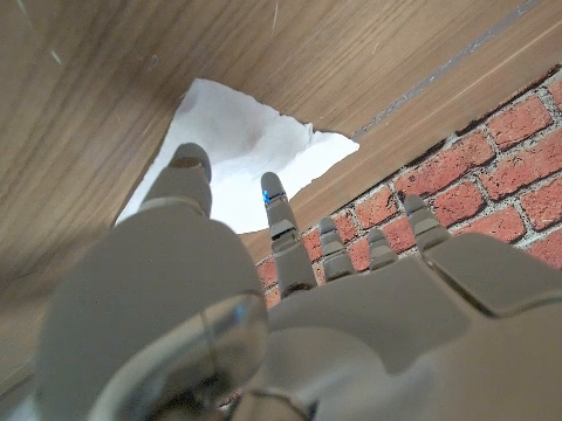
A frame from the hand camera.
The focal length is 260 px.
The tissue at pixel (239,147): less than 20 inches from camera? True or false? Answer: True
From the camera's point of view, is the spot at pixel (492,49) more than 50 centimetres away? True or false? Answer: False
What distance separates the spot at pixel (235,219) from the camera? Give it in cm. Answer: ~33.4 centimetres
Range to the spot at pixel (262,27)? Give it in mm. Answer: ~140 millimetres
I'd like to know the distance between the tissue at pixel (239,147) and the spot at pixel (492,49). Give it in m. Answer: ~0.284 metres
